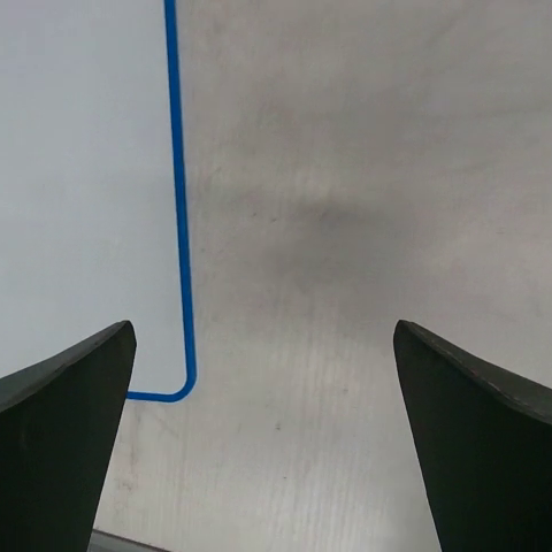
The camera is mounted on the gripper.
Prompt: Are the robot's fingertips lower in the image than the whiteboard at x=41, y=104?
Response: Yes.

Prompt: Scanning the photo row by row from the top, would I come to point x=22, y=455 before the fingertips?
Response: No.

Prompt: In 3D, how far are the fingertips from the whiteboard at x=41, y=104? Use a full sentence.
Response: The separation between the fingertips and the whiteboard at x=41, y=104 measures 0.246 meters.

